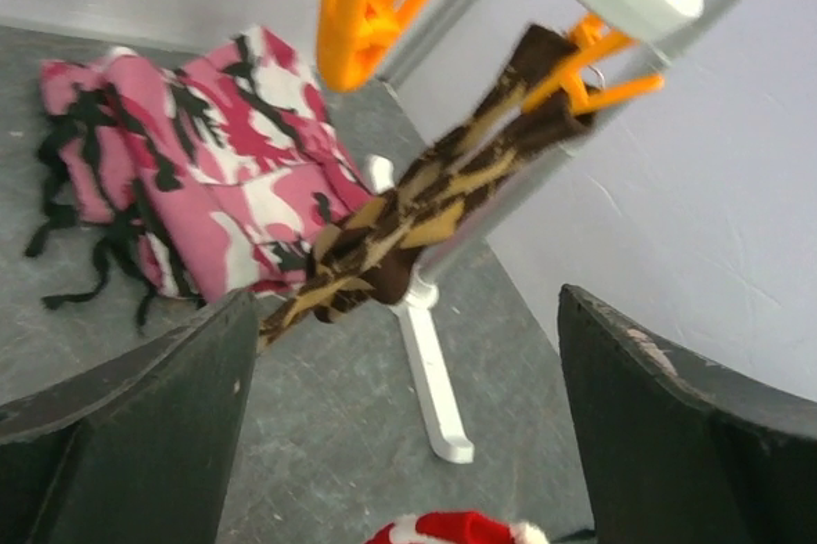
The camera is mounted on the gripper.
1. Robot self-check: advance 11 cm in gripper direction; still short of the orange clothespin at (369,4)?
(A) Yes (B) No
B
